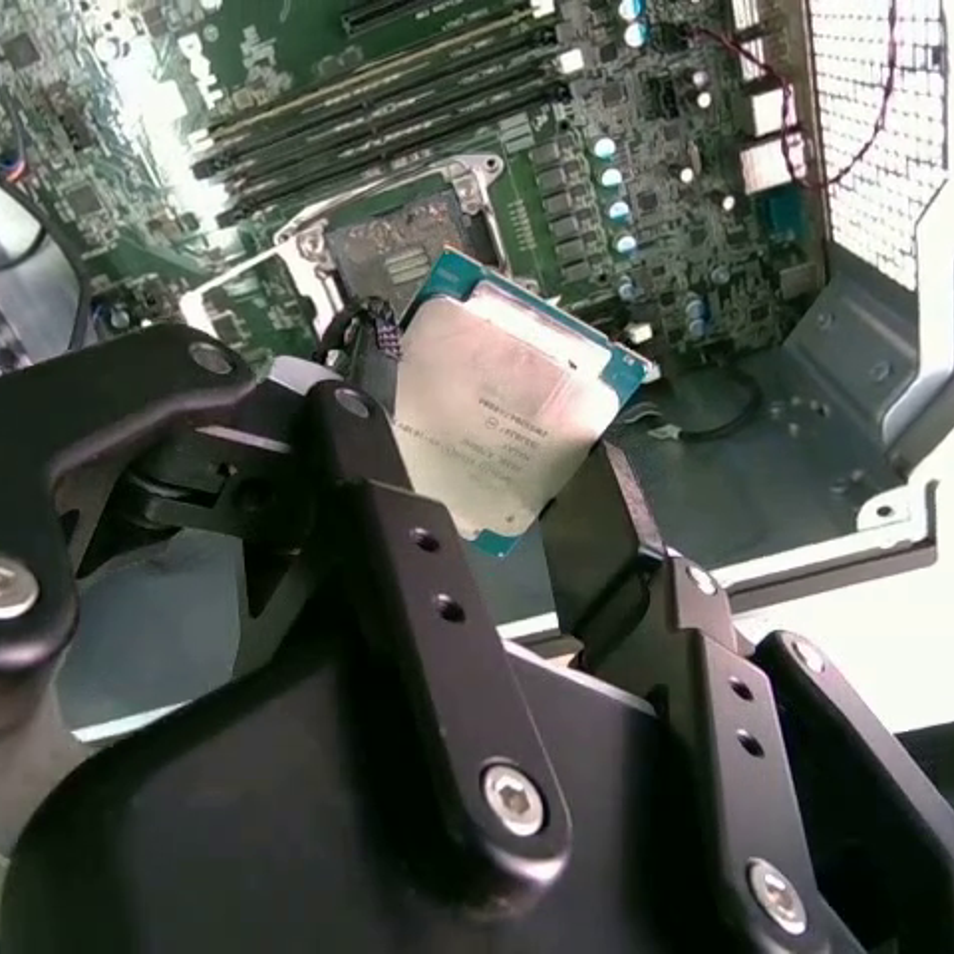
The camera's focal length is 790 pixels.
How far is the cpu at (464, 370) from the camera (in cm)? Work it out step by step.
Actual size ≈ 4.6 cm
Opposite edges: (402, 318), (576, 465)
Apparent size = √((576 − 402)² + (465 − 318)²) = 228 px
Distance = focal length × actual size ÷ apparent size = 790 × 4.6 ÷ 228 = 15.9 cm
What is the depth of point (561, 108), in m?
0.31
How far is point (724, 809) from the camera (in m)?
0.08
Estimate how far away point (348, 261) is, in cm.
34.5
